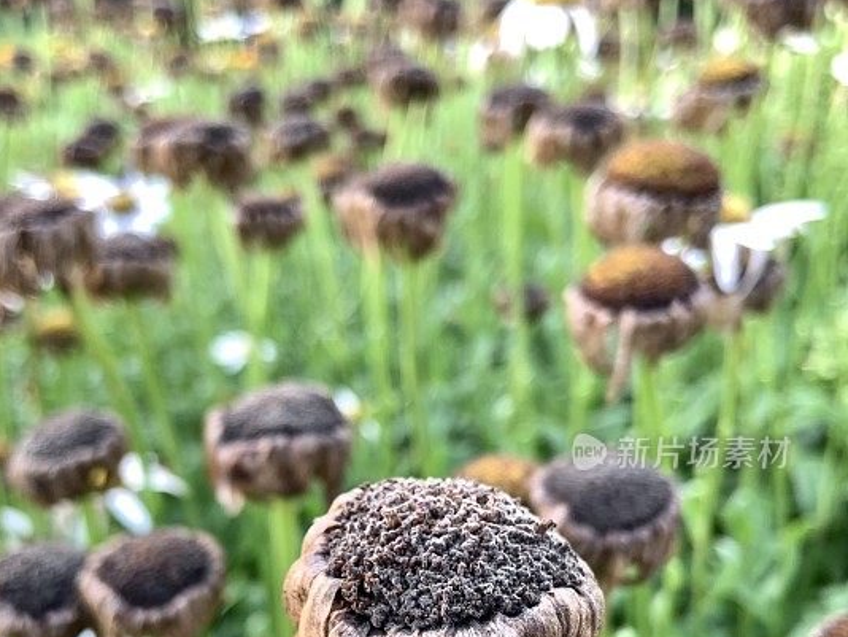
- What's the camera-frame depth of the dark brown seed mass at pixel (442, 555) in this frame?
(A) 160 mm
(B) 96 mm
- A
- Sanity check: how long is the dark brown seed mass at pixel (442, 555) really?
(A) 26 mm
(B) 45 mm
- A
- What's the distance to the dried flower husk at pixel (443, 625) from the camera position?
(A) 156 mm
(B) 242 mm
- A
